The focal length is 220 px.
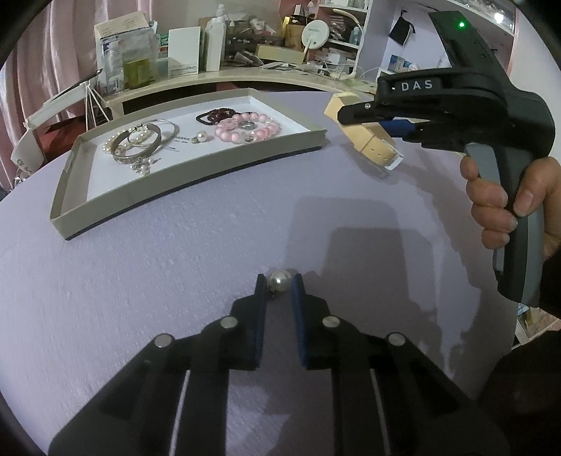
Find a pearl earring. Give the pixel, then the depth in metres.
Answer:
[279,279], 0.125 metres

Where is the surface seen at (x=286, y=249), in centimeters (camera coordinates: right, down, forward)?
(0.5, 1.4, 15.0)

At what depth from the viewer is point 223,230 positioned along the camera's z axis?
5.99 inches

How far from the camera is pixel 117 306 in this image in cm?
10.3

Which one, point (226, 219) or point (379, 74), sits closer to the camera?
point (226, 219)

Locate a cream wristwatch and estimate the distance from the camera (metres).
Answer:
(368, 140), 0.159 metres

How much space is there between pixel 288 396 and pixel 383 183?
226 millimetres

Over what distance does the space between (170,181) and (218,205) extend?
0.152 ft

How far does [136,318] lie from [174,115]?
11.44 inches

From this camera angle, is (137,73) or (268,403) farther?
(137,73)

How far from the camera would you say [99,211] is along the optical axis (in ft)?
0.43

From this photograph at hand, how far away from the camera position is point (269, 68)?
0.70 metres

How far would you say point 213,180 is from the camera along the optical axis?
7.30 inches

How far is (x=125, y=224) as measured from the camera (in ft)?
0.47

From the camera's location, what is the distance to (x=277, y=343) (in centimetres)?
10.9

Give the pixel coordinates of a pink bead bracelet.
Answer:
[245,127]

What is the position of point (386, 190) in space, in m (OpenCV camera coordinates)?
(0.117, -0.043, 0.215)

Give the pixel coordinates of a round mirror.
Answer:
(313,35)

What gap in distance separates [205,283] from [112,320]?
0.07 meters

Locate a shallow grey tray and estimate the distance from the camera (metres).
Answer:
(196, 175), 0.173 metres

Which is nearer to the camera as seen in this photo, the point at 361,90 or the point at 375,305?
the point at 375,305

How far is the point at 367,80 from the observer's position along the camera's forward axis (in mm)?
712
